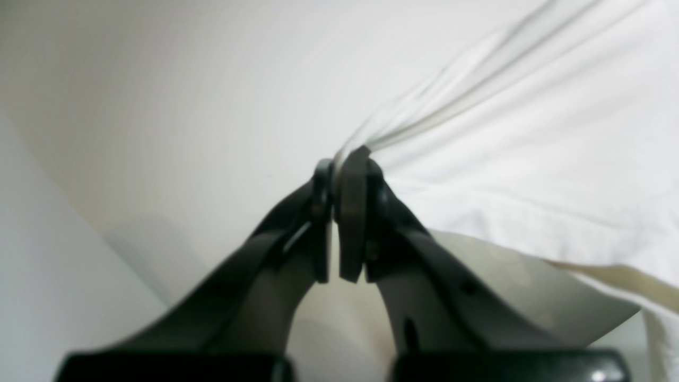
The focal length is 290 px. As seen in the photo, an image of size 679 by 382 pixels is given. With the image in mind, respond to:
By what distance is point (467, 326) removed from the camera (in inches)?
2.10

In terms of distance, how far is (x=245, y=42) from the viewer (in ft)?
1.140

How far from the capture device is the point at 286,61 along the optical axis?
0.347m

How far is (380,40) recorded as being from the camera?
33.7 centimetres

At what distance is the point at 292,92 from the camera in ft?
1.157

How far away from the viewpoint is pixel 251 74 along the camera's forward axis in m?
0.352

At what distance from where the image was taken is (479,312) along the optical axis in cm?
5.6

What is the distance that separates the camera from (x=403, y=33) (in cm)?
33.4

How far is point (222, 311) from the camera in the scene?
56 millimetres
